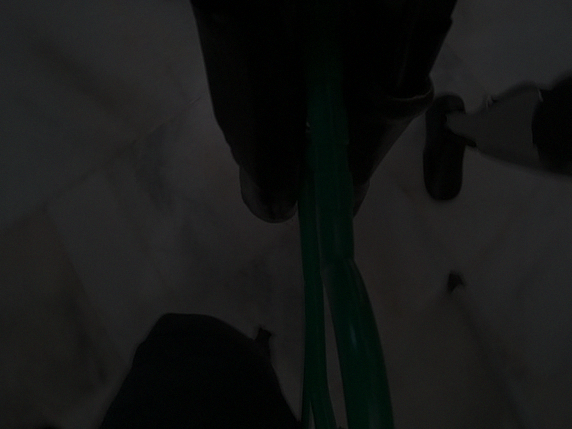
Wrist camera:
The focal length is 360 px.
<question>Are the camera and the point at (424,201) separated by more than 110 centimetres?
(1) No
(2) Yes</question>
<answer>(1)</answer>
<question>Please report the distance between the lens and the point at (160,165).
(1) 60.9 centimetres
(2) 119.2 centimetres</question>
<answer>(1)</answer>
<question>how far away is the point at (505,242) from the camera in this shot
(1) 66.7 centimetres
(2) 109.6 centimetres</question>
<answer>(1)</answer>
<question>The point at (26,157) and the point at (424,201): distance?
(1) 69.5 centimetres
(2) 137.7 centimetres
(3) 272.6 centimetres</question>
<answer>(1)</answer>
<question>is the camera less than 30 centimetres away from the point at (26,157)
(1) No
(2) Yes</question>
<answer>(1)</answer>
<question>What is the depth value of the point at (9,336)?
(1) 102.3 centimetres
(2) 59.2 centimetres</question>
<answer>(2)</answer>
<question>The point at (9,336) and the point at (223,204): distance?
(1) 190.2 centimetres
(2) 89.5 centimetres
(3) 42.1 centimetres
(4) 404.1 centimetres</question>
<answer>(3)</answer>
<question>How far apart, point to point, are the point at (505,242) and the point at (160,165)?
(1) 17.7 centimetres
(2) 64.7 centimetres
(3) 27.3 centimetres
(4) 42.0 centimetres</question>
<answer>(2)</answer>
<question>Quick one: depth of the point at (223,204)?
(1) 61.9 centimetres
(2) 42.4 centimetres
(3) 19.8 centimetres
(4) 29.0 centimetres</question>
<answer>(1)</answer>
